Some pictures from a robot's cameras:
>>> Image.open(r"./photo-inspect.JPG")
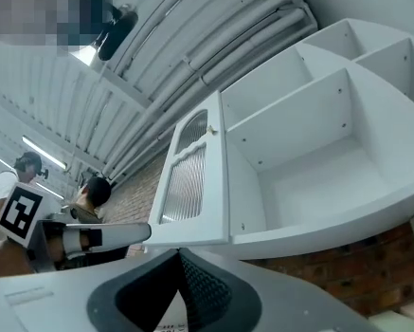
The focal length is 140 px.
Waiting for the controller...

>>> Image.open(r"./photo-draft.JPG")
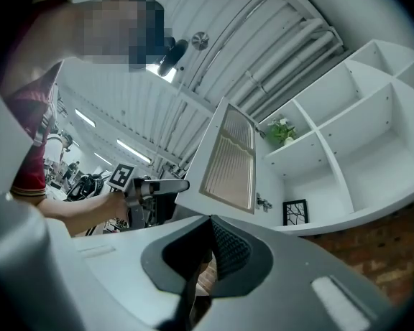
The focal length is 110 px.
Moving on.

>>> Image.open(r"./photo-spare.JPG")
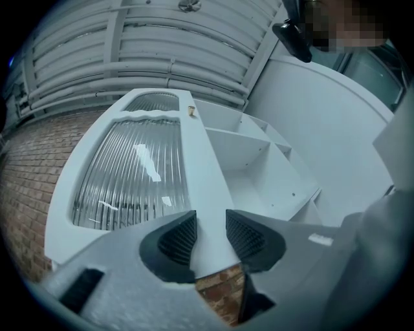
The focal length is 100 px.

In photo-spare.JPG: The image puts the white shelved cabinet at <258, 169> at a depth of 52.4 centimetres.
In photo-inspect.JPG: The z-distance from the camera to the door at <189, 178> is 43.2 centimetres.
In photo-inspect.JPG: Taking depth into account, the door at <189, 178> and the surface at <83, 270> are 38.6 centimetres apart.
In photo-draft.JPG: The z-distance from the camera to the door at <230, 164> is 37.8 centimetres.
